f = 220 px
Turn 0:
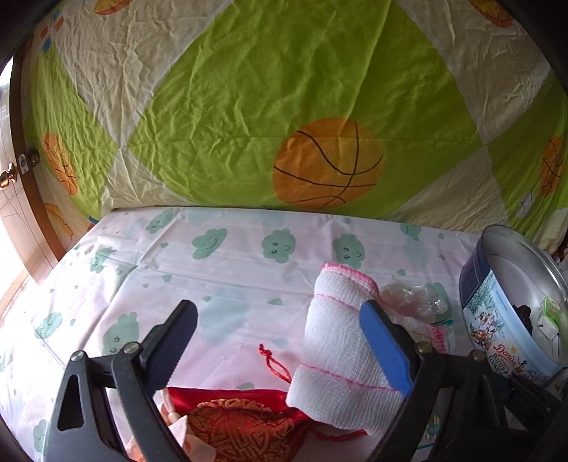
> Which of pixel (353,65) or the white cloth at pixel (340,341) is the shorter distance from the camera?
The closer one is the white cloth at pixel (340,341).
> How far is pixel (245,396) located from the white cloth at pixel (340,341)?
About 7.0 centimeters apart.
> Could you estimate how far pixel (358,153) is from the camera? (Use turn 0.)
Looks like 24.2 centimeters.
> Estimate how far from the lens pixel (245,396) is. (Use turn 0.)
Maybe 11.2 centimeters.
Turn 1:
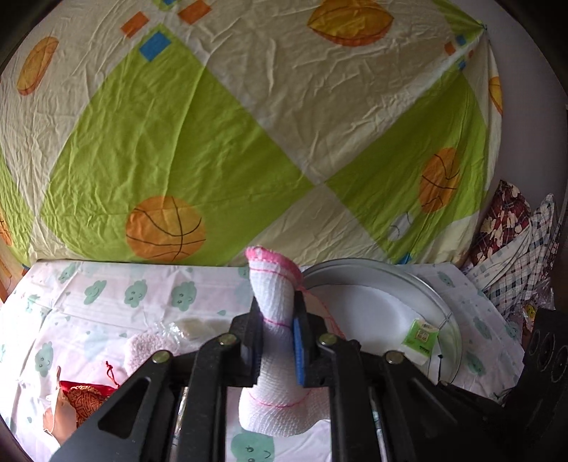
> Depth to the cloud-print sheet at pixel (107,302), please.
Looks like 27.8 centimeters.
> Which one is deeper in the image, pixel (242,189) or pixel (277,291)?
Pixel (242,189) is the more distant one.
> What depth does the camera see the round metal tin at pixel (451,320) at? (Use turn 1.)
Depth: 23.9 centimeters.
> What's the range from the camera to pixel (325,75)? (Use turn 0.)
18.2 centimeters or so.
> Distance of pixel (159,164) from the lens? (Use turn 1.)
Approximately 25.7 centimeters.
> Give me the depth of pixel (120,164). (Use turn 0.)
Its depth is about 27.9 centimeters.
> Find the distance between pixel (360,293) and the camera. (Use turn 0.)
I'd estimate 13.7 centimeters.
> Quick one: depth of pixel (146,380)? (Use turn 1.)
It's 5.3 centimeters away.
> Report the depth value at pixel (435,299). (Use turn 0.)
19.9 centimeters.
